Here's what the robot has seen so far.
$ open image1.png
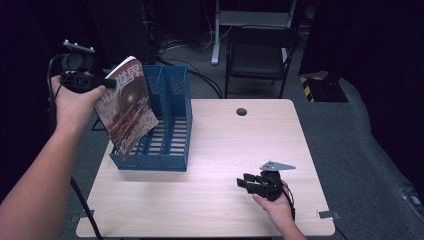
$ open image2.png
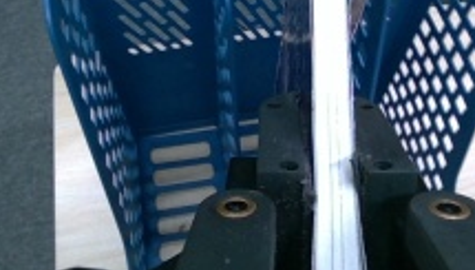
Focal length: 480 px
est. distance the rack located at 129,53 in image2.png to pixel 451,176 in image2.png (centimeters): 26.9
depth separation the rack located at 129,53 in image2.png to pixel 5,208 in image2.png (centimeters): 75.8
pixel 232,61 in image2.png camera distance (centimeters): 28.5
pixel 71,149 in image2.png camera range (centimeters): 49.6
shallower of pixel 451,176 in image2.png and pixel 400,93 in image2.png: pixel 451,176 in image2.png
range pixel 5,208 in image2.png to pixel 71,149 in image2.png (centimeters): 75.1
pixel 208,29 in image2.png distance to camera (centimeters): 37.0
